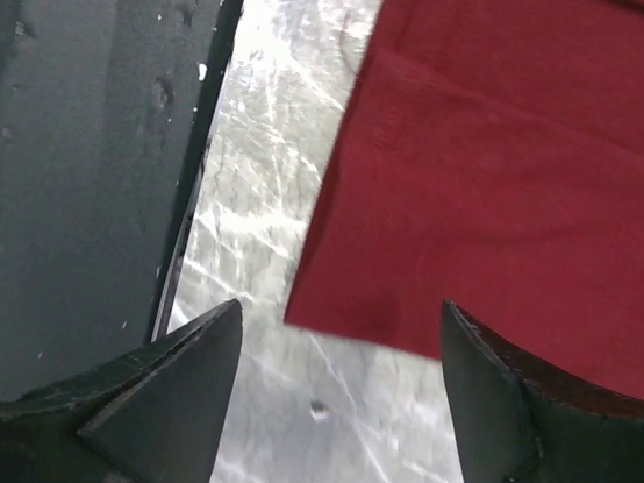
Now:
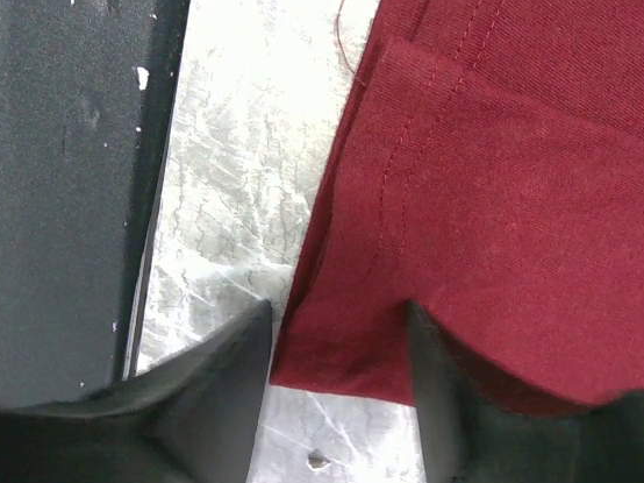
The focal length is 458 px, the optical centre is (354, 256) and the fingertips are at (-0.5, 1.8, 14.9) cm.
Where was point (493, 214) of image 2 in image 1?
[459, 182]
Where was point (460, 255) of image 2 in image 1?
[435, 214]
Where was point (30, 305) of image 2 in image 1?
[93, 250]
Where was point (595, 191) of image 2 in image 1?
[535, 166]
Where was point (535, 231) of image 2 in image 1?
[492, 196]
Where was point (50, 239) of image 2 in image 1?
[117, 194]
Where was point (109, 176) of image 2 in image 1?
[169, 145]
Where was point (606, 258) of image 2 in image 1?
[550, 219]
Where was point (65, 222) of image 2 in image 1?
[130, 181]
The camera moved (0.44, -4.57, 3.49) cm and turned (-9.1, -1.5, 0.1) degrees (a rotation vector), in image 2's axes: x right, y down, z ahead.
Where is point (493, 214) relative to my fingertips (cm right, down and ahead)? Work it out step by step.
Match in image 1: (459, 182)
Lens distortion: small
Without the rotation = (459, 182) rotated by (9.1, 1.5, -0.1) degrees = (476, 104)
Disparity in y = 104 − 214 = -110 px
Pixels from centre = 104 − 256 = -152 px
Depth = (focal length × move down − pixels from centre × move ahead) ÷ disparity = (458 × (-4.57) − (-152) × 3.49) ÷ (-110) = (-2093.06 − (-530.48)) ÷ (-110) = -1562.58 ÷ (-110) = 14.2 cm
Right of the camera = (x − centre x) × depth ÷ focal length = (493 − 354) × 14.2 ÷ 458 = 4.3 cm
Down from the camera = (y − centre y) × depth ÷ focal length = (214 − 256) × 14.2 ÷ 458 = -1.3 cm
Offset = (right, down, depth) − fingertips = (4.3, -1.3, 14.2) − (-0.5, 1.8, 14.9) = (4.8, -3.1, -0.7) cm
Is that point where the fingertips would close? no
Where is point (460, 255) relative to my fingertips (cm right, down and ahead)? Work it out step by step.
Match in image 1: (435, 214)
Lens distortion: small
Without the rotation = (435, 214) rotated by (9.1, 1.5, -0.1) degrees = (450, 138)
Disparity in y = 138 − 255 = -117 px
Pixels from centre = 138 − 256 = -118 px
Depth = (focal length × move down − pixels from centre × move ahead) ÷ disparity = (458 × (-4.57) − (-118) × 3.49) ÷ (-117) = (-2093.06 − (-411.82)) ÷ (-117) = -1681.24 ÷ (-117) = 14.4 cm
Right of the camera = (x − centre x) × depth ÷ focal length = (460 − 354) × 14.4 ÷ 458 = 3.3 cm
Down from the camera = (y − centre y) × depth ÷ focal length = (255 − 256) × 14.4 ÷ 458 = 0.0 cm
Offset = (right, down, depth) − fingertips = (3.3, 0.0, 14.4) − (-0.5, 1.8, 14.9) = (3.8, -1.8, -0.5) cm
Is that point where the fingertips would close? maybe
